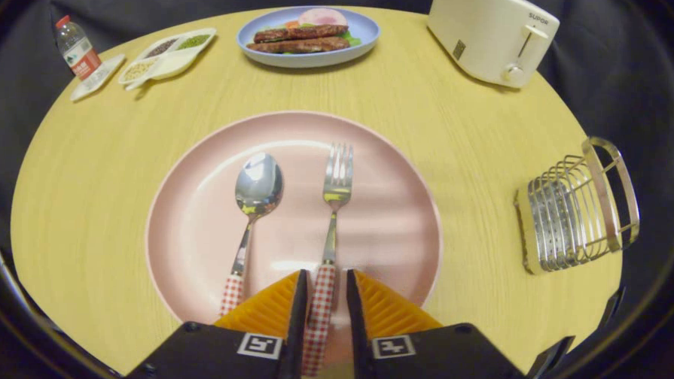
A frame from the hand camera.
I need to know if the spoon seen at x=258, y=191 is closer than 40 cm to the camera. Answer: Yes.
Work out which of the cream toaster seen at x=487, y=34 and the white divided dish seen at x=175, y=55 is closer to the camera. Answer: cream toaster
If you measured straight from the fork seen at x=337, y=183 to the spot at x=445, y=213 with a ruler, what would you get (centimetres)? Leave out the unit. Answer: 9.0
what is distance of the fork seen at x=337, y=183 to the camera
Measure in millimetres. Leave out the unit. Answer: 183
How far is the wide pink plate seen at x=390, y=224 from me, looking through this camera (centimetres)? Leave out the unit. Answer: 16.9
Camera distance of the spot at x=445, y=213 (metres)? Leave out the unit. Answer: 0.179
